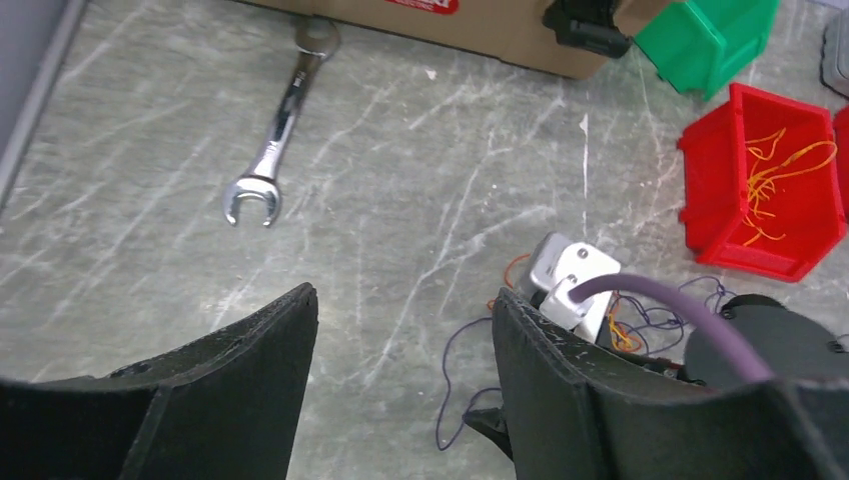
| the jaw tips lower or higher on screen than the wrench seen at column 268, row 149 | lower |
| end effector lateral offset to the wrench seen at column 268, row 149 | 136 mm to the left |
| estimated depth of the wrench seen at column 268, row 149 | 391 mm |
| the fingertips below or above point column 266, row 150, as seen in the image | below |
